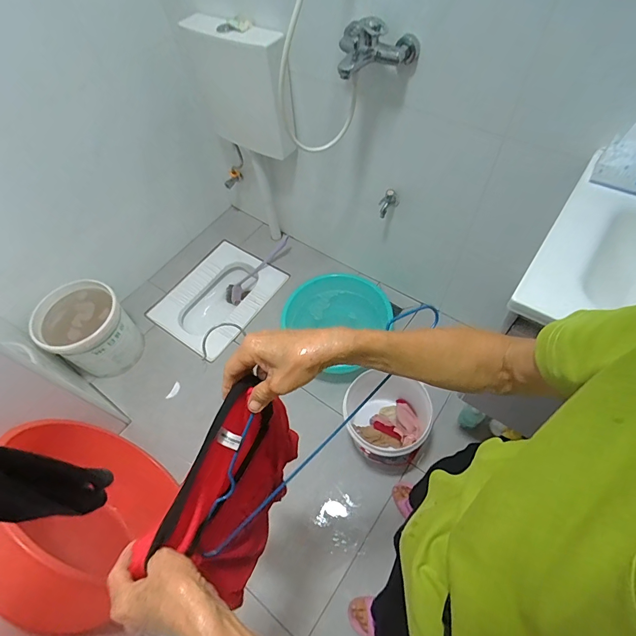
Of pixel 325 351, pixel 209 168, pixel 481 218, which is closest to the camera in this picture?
pixel 325 351

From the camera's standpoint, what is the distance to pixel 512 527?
0.959 ft

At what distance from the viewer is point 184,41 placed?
50.66 inches

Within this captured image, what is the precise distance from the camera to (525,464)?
289 millimetres

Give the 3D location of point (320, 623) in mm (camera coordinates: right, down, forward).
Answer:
(8, 877, 1068)

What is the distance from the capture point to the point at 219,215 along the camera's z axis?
78.34 inches

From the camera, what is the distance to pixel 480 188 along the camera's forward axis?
1.215 m

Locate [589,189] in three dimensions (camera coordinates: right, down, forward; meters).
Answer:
(0.567, -0.269, 0.776)

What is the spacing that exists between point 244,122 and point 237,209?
61.0cm

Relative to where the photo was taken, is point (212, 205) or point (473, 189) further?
point (212, 205)

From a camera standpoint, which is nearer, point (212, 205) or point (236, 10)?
point (236, 10)

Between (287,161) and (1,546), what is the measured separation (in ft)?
4.309

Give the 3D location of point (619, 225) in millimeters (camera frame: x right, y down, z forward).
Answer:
(651, -199, 801)

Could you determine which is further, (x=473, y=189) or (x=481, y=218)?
(x=481, y=218)

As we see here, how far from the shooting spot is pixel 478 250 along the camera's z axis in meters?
1.518

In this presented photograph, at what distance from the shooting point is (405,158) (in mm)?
1228

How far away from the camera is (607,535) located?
0.222 meters

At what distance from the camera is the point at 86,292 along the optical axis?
1420 millimetres

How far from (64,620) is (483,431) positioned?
4.006 feet

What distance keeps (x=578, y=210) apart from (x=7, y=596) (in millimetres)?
1428

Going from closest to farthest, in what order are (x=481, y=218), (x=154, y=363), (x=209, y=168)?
(x=481, y=218) → (x=154, y=363) → (x=209, y=168)

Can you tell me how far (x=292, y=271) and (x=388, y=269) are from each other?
1.556 ft

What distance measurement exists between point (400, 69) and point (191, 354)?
126.8 centimetres
